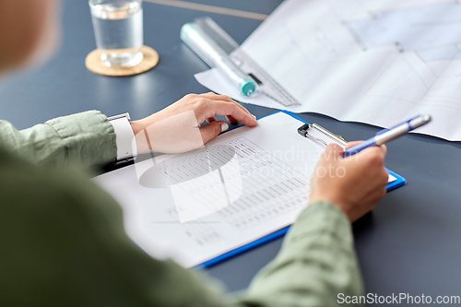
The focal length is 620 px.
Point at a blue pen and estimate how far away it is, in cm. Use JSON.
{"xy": [389, 134], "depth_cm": 64.9}
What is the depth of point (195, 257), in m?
0.604
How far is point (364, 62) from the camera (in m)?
0.928
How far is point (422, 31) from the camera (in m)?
0.983
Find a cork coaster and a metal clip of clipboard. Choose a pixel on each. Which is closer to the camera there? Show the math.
Cork coaster: at (122, 71), depth ≈ 93.7 cm
Metal clip of clipboard: at (322, 132), depth ≈ 76.4 cm
Comparison: 76.4 < 93.7
Answer: metal clip of clipboard
